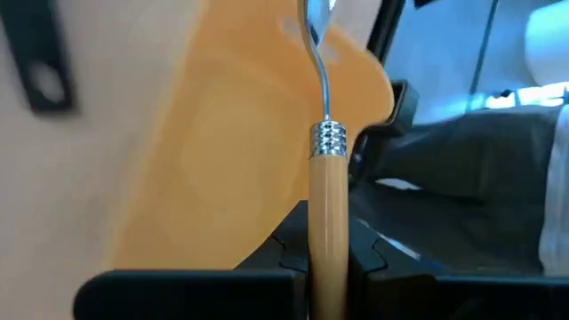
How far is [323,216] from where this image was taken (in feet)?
0.224

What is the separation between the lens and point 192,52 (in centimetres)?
20.7

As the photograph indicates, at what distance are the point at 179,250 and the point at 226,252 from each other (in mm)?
35

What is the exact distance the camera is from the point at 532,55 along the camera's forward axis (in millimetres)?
2337

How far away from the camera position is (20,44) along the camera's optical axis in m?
0.147

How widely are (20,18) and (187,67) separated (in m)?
0.088

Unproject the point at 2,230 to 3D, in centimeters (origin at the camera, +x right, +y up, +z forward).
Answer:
(-15.5, -3.7, 15.5)

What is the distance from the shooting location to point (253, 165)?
0.767 ft

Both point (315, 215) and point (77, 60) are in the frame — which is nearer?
point (315, 215)

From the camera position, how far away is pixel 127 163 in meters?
0.186

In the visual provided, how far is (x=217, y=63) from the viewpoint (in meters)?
0.217

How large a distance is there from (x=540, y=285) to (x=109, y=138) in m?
0.207

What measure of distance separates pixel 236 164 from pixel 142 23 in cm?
11.4

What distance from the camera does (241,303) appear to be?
0.036m

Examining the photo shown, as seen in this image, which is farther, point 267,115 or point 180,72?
point 267,115

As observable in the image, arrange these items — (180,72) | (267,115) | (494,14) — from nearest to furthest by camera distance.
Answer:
(180,72) → (267,115) → (494,14)

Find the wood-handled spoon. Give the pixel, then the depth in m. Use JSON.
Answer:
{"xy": [324, 192], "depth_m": 0.070}

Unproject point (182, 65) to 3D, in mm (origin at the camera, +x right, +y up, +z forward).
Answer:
(-74, 69, 203)
